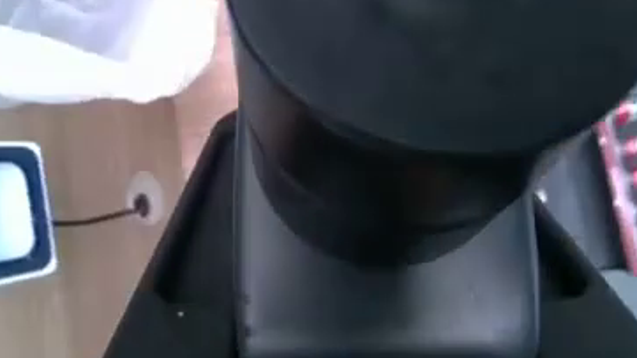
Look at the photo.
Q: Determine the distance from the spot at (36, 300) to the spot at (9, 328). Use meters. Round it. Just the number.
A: 0.03
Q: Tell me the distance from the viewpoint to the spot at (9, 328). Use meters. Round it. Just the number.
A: 0.40
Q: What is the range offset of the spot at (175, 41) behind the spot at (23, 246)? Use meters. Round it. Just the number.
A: 0.12
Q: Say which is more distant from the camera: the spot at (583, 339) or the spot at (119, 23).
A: spot at (119, 23)
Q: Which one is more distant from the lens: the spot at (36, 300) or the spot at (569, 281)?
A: spot at (36, 300)
